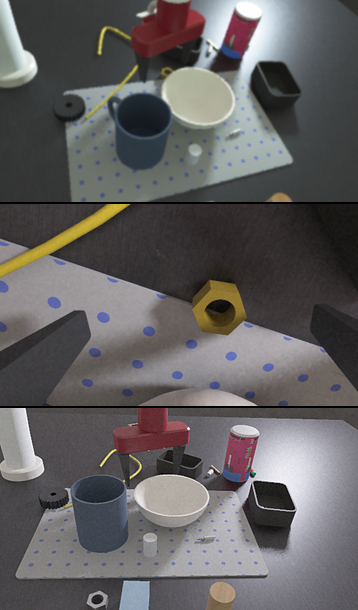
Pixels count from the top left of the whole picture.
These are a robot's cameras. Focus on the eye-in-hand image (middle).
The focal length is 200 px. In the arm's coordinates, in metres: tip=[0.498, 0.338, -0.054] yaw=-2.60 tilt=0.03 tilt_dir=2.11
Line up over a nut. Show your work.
Nut: at (222, 319)
Where the gripper would land: (200, 312)
Error right in the picture ~ 0.013 m
Error up in the picture ~ -0.009 m
Picture right, in the arm's axes = (cos(yaw), sin(yaw)) = (cos(-2.60), sin(-2.60)) = (-0.857, -0.516)
Picture up, in the arm's axes = (-sin(yaw), cos(yaw)) = (0.516, -0.857)
Move = error right * picture right + error up * picture up = 0.013 * (-0.857, -0.516) + (-0.009) * (0.516, -0.857) = (-0.016, 0.001) m
Target = tip + move = (0.498, 0.338) + (-0.016, 0.001) = (0.482, 0.339) m
Distance to move = sqrt((-0.016)**2 + 0.001**2) = 0.016 m
Lined up before moving (within 0.02 m)? 0.016 < 0.02, so yes
